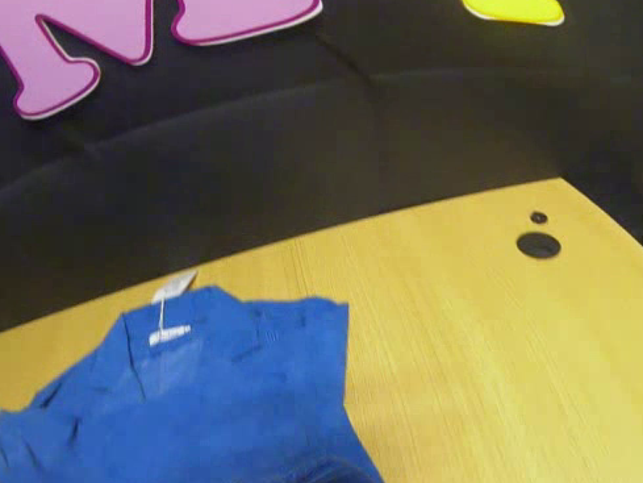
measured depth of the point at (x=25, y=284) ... 21.9 in
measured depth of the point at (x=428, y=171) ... 22.9 in
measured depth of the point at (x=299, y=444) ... 12.1 in
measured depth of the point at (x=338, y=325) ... 16.3 in
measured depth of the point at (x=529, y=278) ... 17.9 in
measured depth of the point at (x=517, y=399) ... 12.7 in
